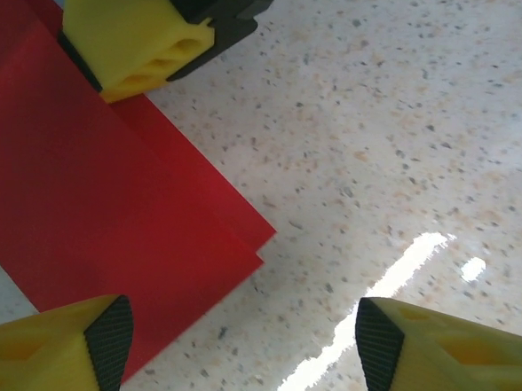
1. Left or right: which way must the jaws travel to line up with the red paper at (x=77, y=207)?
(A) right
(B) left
B
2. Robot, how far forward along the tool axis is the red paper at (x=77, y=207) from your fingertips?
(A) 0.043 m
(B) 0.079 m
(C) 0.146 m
A
